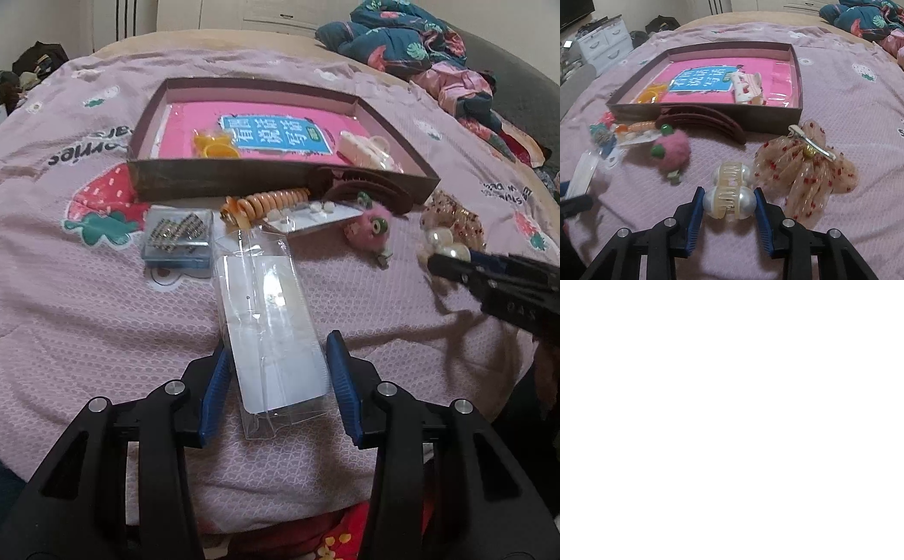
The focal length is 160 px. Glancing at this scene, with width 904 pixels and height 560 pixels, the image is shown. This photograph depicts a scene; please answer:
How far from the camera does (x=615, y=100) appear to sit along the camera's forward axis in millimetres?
234

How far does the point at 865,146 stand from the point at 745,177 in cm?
14.9

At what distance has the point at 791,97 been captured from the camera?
208mm

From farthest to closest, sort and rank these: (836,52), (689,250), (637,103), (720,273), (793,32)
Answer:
(793,32), (836,52), (637,103), (720,273), (689,250)

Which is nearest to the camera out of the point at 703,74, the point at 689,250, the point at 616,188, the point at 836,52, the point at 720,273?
the point at 689,250

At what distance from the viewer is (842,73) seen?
236 mm

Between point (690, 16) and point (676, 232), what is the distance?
143.50 inches

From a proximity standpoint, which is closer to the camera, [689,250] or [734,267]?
[689,250]

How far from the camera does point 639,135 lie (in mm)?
177

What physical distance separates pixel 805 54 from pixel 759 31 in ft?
0.739

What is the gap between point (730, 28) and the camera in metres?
0.510

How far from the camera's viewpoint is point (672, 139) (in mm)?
143

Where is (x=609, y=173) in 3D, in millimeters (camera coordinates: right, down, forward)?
(-158, 40, 158)

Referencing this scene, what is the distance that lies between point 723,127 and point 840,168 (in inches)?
4.60

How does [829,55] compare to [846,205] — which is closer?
[846,205]

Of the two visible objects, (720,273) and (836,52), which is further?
(836,52)

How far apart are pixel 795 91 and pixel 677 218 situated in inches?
7.64

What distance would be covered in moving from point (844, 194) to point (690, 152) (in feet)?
0.515

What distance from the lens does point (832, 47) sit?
1.125 feet

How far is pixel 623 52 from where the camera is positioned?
43.01 inches

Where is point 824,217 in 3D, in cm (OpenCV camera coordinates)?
(7.5, 6.0, 10.2)

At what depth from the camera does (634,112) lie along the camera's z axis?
20.2cm

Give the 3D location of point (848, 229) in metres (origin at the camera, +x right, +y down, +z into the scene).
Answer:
(0.095, 0.069, 0.088)
